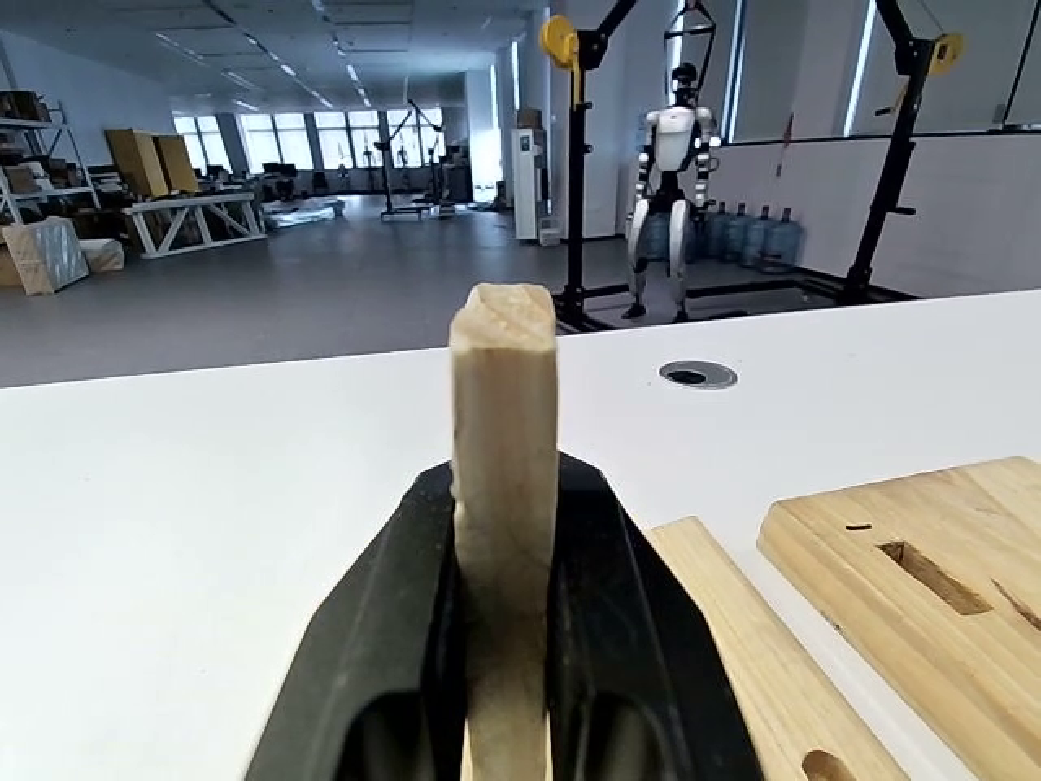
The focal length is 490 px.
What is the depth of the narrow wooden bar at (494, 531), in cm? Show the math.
Physical size ≈ 1.2 cm
Edge pixels: (455, 532), (554, 531)
Size in pixels = sqrt((554 - 455)^2 + (532 - 531)^2) = 99 px
Distance = focal length * physical size / size in pixels = 490 * 1.2 / 99 = 5.9 cm
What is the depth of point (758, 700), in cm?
12.7
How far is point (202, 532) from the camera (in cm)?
21.6
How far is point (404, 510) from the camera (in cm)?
7.1
